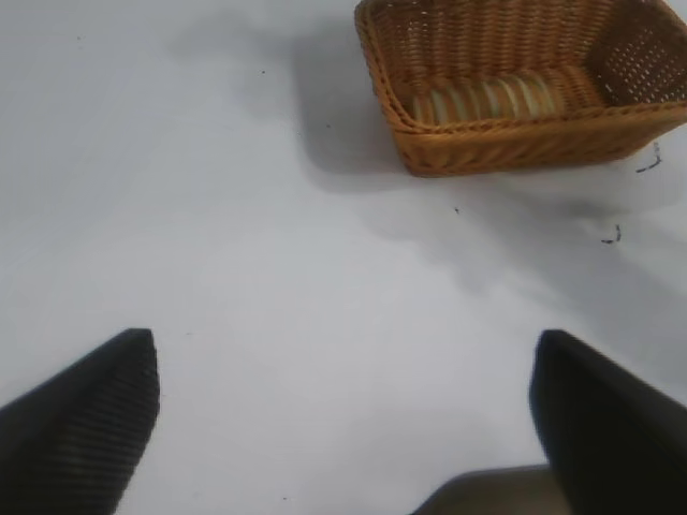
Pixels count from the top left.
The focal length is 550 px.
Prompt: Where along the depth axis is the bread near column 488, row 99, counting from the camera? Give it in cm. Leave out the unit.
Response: 48.7

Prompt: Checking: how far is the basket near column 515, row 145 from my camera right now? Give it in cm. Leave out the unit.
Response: 40.2

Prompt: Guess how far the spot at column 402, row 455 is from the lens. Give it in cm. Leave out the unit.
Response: 31.7

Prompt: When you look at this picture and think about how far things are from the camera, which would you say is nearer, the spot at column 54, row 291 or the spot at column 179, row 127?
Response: spot at column 54, row 291

